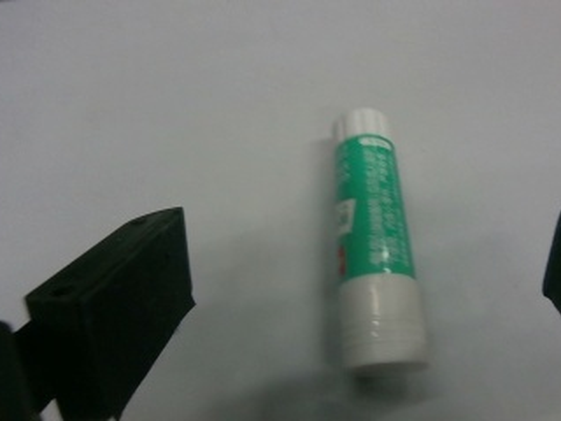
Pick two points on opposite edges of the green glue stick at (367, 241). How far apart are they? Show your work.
Real size ≈ 2.3 cm
Opposite edges: (338, 243), (408, 239)
Size in the image = √((408 − 338)² + (243 − 239)²) = 70 px
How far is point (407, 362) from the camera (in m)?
0.11
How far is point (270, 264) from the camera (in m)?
0.15
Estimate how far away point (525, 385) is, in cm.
12.2
